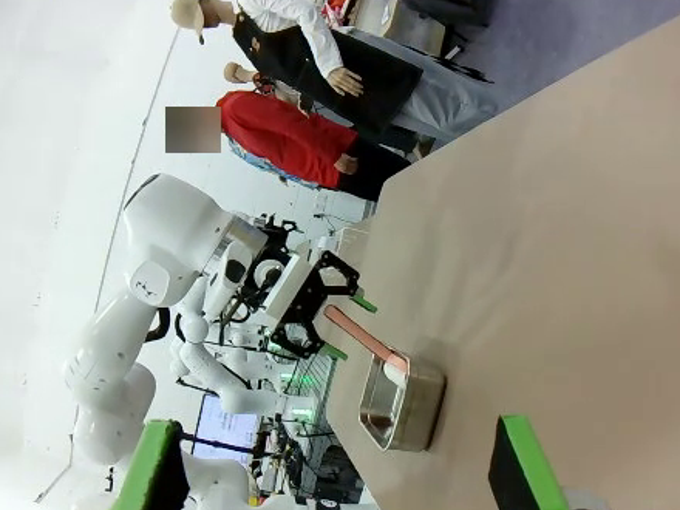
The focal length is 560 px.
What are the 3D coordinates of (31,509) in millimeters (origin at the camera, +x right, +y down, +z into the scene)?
(-2414, 1942, 3565)

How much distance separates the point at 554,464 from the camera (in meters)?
0.422

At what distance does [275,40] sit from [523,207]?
157.8cm

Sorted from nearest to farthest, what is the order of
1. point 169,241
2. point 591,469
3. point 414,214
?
point 591,469 < point 169,241 < point 414,214

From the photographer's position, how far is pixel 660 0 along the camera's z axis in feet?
5.453

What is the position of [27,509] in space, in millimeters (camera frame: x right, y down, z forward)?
(-2455, 1945, 3558)

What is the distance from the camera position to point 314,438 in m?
2.178

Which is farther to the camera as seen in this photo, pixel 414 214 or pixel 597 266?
pixel 414 214

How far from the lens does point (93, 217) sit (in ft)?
14.185

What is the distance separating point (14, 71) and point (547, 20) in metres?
4.195

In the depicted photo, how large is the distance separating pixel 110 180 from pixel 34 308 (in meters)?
1.245

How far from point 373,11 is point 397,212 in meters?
3.347

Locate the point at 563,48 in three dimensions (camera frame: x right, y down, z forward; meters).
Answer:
(1.044, -0.983, 2.373)

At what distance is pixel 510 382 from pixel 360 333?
251 millimetres

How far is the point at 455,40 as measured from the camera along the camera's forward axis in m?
4.063

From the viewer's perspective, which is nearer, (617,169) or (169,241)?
(617,169)

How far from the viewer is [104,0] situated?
434.3 centimetres

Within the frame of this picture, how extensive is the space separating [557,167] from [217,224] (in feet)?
1.299

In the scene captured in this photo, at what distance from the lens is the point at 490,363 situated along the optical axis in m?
0.590

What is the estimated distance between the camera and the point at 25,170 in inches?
163.55

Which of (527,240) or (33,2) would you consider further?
(33,2)

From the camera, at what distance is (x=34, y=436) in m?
4.120

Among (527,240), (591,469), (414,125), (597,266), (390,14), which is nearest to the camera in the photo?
(591,469)
